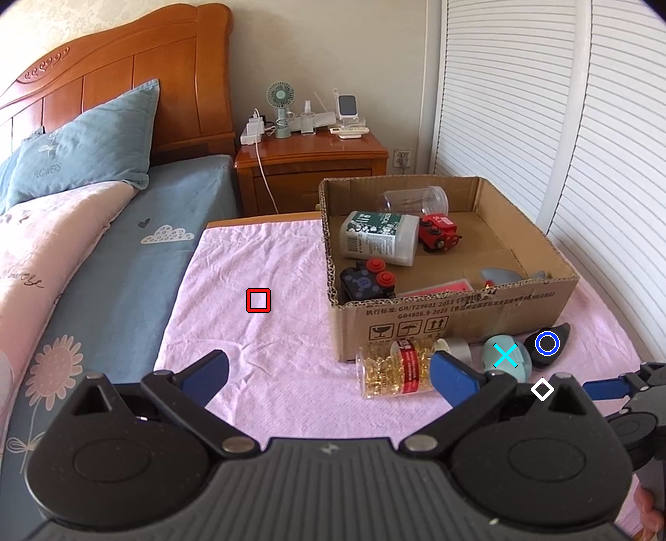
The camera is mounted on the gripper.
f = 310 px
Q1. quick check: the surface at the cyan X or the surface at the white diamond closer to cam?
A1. the surface at the white diamond

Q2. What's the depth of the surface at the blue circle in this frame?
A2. 26.1 cm

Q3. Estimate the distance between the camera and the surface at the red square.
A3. 34.2 cm

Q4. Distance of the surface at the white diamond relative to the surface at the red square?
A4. 30.3 cm

